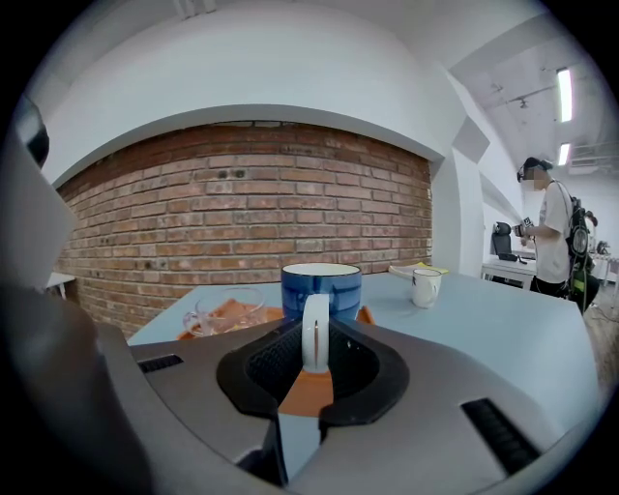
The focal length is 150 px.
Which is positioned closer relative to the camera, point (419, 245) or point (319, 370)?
point (319, 370)

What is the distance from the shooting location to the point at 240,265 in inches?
20.87

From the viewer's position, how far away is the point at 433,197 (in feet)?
2.38

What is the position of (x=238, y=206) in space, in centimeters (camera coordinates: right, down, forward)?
(-29.5, -15.7, 51.1)

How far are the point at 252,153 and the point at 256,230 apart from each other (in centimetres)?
31.7

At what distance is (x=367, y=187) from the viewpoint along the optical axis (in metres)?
0.63

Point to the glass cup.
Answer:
[223,310]

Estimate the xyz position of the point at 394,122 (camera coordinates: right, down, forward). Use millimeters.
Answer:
(353, -564, 490)

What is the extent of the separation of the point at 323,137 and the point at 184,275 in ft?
2.74

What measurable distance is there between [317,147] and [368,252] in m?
0.53

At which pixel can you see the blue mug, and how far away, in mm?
[320,287], 113 mm

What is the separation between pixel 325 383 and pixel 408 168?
0.96 metres

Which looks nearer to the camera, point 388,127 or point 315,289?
point 315,289

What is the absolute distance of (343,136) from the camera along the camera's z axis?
0.58 metres

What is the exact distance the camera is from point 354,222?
629 millimetres

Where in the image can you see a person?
(551, 227)

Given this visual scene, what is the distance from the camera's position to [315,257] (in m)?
0.60

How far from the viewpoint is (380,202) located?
2.145ft

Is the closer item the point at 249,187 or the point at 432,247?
the point at 249,187

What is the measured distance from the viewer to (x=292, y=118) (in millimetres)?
460
